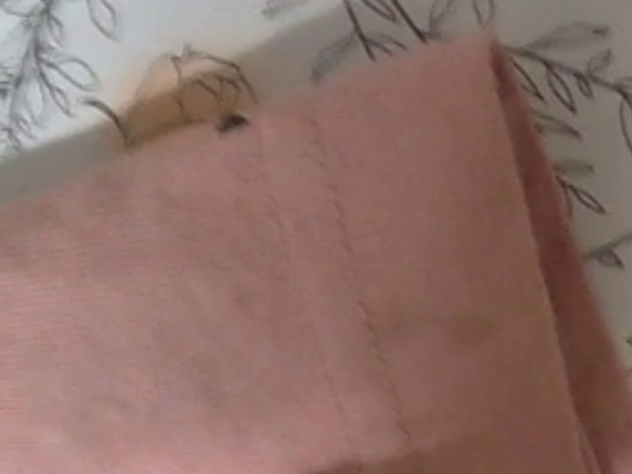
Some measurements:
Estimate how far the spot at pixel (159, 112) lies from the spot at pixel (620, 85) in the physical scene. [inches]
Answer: 2.1
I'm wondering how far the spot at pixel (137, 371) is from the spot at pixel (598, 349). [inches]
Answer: 2.1
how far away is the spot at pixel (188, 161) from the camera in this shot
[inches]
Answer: 4.4
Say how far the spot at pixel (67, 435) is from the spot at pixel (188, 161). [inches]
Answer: 1.4
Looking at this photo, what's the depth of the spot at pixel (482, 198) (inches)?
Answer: 4.0
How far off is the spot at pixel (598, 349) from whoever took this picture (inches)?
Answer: 4.1
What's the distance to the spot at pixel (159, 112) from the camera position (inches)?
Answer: 4.6
